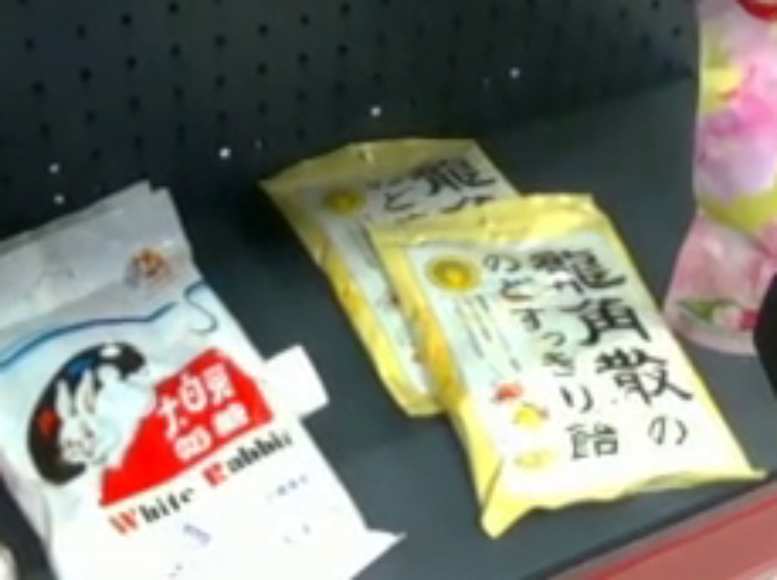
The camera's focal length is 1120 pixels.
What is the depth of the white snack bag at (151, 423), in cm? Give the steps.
Real span ≈ 12.0 cm
Opposite edges: (26, 507), (255, 356)
Apparent span = √((255 − 26)² + (507 − 356)²) = 274 px
Distance from the camera = focal length × real span / apparent span = 1120 × 12.0 / 274 = 49.1 cm
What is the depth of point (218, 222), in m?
0.634
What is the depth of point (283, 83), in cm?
61.2
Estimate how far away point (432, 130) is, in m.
0.679
